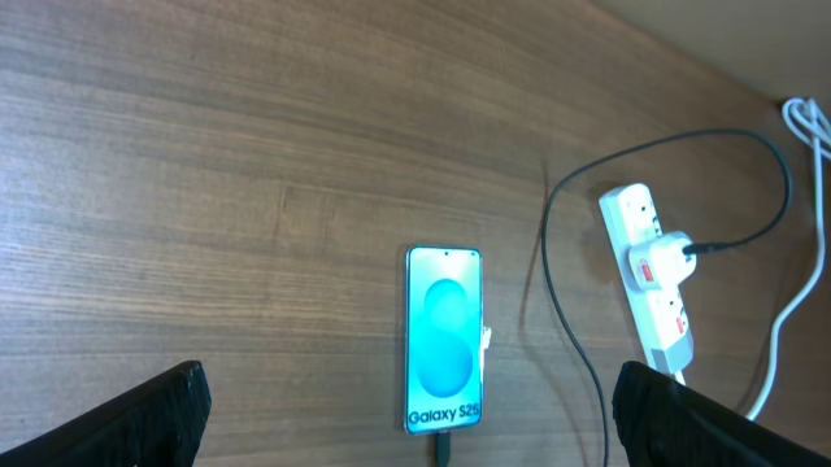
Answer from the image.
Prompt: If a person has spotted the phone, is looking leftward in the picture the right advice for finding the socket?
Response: no

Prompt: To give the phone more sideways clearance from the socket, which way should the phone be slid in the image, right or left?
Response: left

